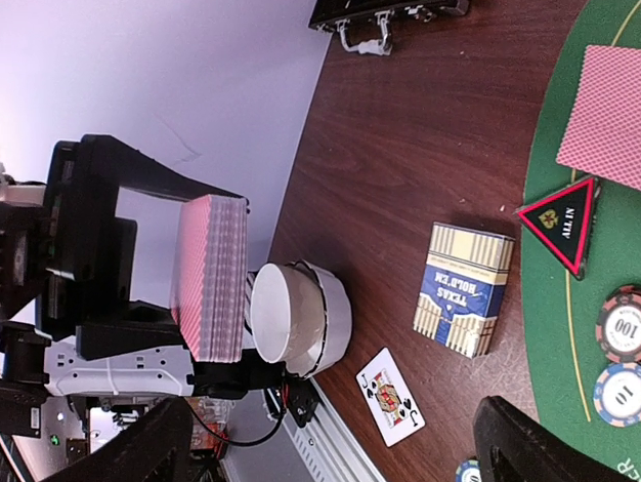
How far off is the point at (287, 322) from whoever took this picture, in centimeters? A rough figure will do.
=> 35 cm
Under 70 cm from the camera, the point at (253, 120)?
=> yep
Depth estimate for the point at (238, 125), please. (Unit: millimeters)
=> 531 mm
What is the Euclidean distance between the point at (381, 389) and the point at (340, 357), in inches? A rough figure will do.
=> 3 in
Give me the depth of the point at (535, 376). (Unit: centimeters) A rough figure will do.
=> 19 cm
